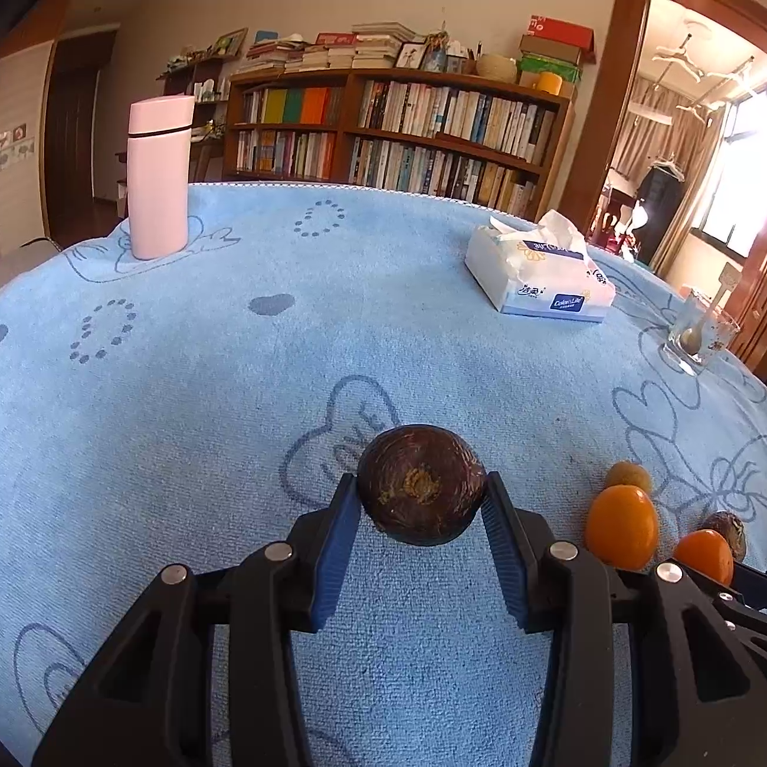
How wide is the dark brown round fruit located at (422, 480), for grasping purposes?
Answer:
4.0 cm
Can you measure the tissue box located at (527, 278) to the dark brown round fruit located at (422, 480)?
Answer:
21.6 cm
